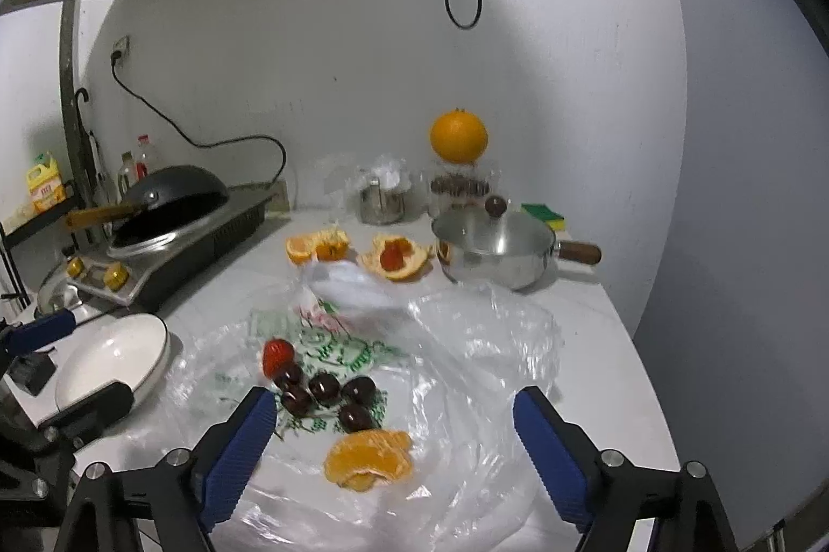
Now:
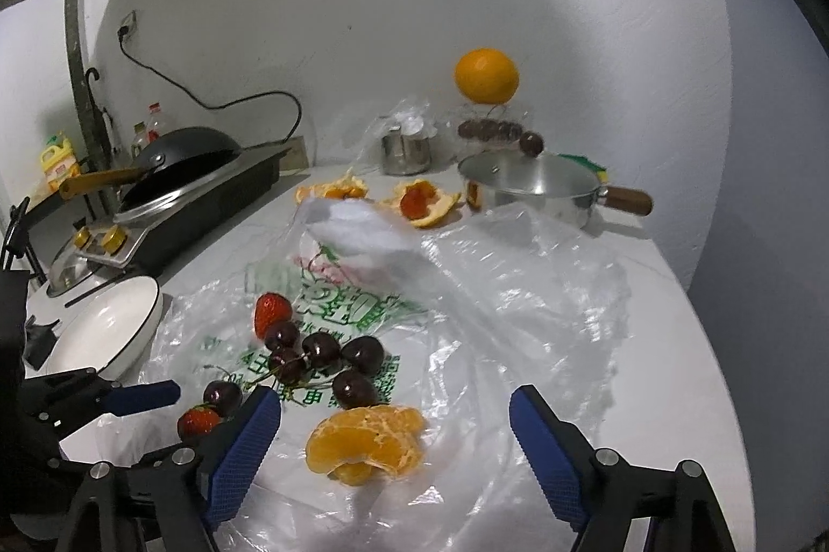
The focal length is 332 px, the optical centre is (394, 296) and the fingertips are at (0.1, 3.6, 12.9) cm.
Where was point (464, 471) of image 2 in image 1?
[444, 475]
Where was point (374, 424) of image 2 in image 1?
[377, 442]
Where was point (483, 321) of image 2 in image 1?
[454, 363]
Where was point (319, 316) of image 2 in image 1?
[317, 358]
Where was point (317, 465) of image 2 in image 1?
[334, 476]
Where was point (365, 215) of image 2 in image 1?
[359, 278]
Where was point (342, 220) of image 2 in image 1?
[339, 281]
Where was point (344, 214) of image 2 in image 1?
[340, 275]
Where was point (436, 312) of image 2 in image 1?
[416, 356]
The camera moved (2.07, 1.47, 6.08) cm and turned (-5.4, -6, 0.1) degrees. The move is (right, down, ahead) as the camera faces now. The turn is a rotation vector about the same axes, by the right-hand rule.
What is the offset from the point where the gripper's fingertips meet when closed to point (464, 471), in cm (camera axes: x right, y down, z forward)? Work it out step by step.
Match in image 1: (444, 475)
Lens distortion: too large to triangulate
Depth by eye ≈ 15.7 cm
Right of the camera ≈ 3.8 cm
Down from the camera ≈ 9.4 cm
From the fingertips = (right, down, depth) − fingertips = (3.8, 9.4, 15.7) − (0.1, 3.6, 12.9) = (3.7, 5.8, 2.8) cm
Would the fingertips close on that exact spot? no
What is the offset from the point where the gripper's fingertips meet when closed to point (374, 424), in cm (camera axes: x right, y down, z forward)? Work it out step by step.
Match in image 1: (377, 442)
Lens distortion: small
Without the rotation = (377, 442) rotated by (5.4, 6, -0.1) degrees = (412, 406)
Parallax in x = 412 − 374 = 38 px
Pixels from centre = 412 − 394 = 18 px
Depth = (focal length × move right − pixels from centre × move ahead) ÷ parallax = (332 × 2.07 − 18 × 6.08) ÷ 38 = (687.24 − 109.44) ÷ 38 = 577.8 ÷ 38 = 15.2 cm
Right of the camera ≈ -1.0 cm
Down from the camera ≈ 6.2 cm
From the fingertips = (right, down, depth) − fingertips = (-1.0, 6.2, 15.2) − (0.1, 3.6, 12.9) = (-1.1, 2.6, 2.3) cm
Would the fingertips close on that exact spot? no
